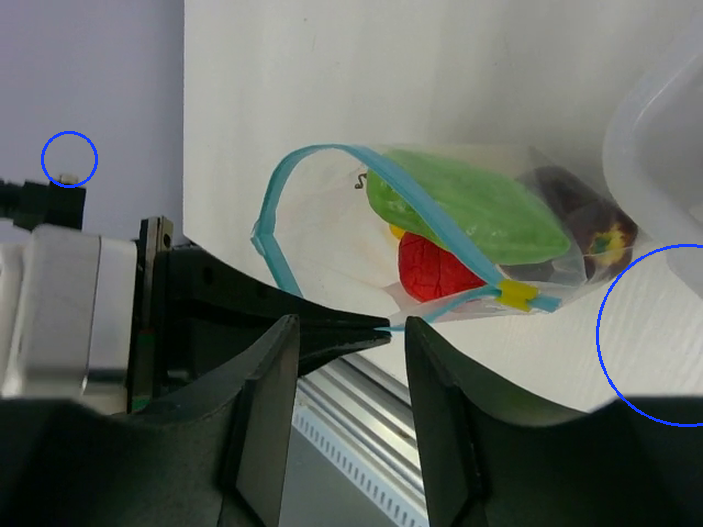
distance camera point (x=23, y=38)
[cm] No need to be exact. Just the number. 59
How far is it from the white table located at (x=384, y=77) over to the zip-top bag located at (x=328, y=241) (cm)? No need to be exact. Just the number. 18
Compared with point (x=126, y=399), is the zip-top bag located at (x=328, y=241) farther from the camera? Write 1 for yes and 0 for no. 1
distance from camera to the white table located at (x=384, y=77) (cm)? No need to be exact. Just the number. 40
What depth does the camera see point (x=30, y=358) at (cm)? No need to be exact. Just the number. 13
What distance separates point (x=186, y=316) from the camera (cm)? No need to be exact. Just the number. 16
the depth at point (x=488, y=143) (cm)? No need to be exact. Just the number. 34
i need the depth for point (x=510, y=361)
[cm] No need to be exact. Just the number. 35
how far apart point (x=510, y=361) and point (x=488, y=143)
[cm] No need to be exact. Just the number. 18
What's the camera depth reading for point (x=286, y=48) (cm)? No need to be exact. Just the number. 50
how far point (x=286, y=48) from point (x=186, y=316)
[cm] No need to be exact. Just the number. 43
